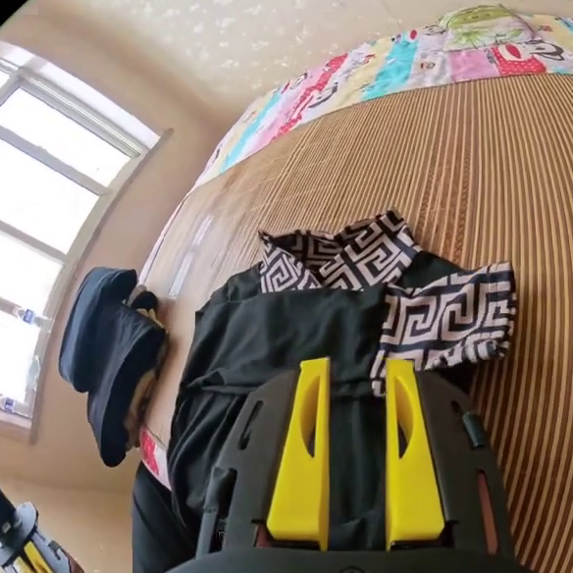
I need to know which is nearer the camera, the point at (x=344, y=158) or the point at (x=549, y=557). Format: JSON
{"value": "point at (x=549, y=557)"}
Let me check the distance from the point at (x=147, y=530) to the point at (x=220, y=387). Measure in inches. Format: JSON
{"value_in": 19.2}
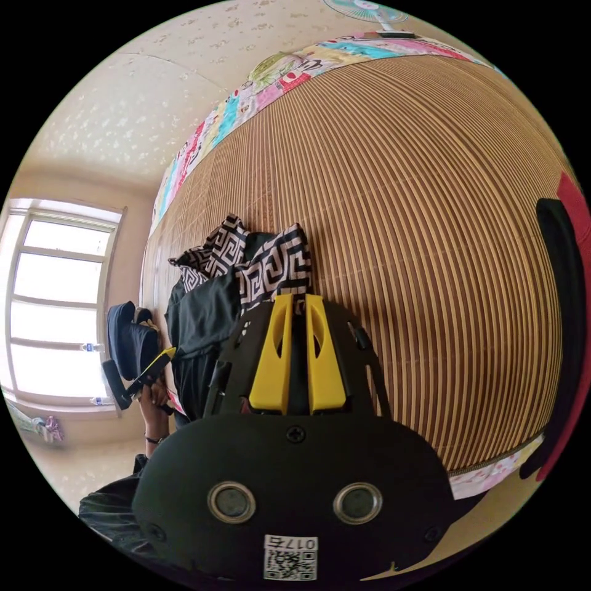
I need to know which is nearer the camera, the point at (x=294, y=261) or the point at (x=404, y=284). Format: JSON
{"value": "point at (x=404, y=284)"}
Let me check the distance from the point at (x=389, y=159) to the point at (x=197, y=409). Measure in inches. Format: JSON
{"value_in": 27.4}
